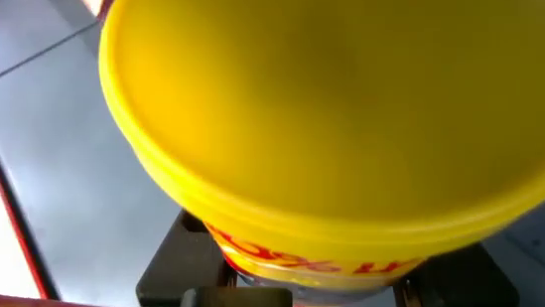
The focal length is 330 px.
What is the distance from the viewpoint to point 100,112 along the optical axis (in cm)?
34.6

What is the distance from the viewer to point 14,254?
10.97 inches

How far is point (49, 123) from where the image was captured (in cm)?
34.5

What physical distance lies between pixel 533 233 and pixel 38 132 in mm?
443

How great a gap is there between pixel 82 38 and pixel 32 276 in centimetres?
28.9

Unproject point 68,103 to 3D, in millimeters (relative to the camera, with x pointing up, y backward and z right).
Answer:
(54, -358, -221)

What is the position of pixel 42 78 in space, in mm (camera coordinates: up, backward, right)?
(86, -383, -266)

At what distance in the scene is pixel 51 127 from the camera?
13.48 inches

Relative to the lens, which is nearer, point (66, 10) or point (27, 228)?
point (27, 228)

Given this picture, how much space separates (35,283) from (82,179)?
0.294 feet

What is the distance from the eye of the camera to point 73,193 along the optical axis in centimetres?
29.9

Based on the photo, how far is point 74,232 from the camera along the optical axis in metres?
0.279

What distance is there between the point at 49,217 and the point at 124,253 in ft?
0.270

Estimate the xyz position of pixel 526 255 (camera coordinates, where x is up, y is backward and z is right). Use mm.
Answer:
(-73, -230, 181)

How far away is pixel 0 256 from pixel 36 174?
0.074 metres

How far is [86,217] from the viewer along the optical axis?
28.5cm

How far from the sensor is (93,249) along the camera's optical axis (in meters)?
0.270

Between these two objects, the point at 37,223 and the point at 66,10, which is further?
the point at 66,10

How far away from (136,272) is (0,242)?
0.430 ft

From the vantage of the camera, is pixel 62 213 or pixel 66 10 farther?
pixel 66 10

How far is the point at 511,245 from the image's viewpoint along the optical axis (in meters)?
0.234
